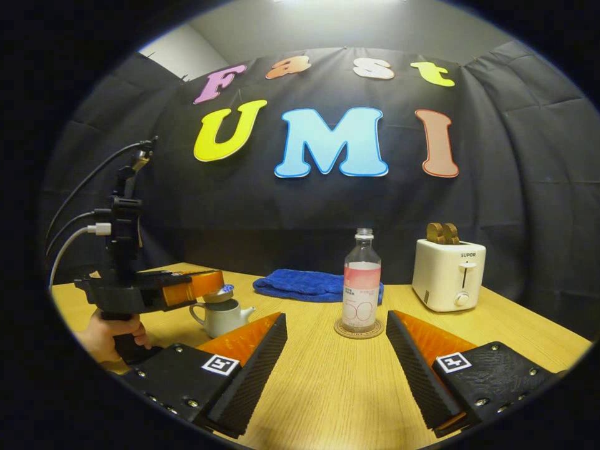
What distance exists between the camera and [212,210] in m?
0.697

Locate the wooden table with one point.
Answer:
(321, 381)

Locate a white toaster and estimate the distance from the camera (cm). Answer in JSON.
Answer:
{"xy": [448, 275], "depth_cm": 29.0}

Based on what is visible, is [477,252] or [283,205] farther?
[283,205]

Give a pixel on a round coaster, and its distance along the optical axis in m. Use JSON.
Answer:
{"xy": [359, 330], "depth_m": 0.277}

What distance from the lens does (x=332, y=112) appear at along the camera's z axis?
600 millimetres

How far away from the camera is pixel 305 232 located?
23.90 inches

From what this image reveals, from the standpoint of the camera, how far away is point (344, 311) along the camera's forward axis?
11.60 inches

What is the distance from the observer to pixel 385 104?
1.820 ft

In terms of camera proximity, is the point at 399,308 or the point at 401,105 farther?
the point at 401,105

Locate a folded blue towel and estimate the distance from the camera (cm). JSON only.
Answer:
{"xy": [299, 284], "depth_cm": 48.4}

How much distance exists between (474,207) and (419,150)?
0.294m

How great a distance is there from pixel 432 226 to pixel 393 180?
0.219m

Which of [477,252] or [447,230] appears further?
[447,230]

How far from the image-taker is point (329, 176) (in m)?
0.585

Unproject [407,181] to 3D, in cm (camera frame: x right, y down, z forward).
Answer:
(32.4, -15.6, 53.4)

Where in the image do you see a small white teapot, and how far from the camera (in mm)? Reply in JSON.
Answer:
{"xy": [222, 317], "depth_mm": 252}

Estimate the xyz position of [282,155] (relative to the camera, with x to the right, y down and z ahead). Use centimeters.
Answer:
(-6.4, -25.7, 62.1)

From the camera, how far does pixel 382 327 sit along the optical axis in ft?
0.948

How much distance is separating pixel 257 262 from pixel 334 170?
1.384 ft

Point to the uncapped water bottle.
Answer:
(362, 284)

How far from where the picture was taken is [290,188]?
0.613 m

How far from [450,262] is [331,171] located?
439 millimetres
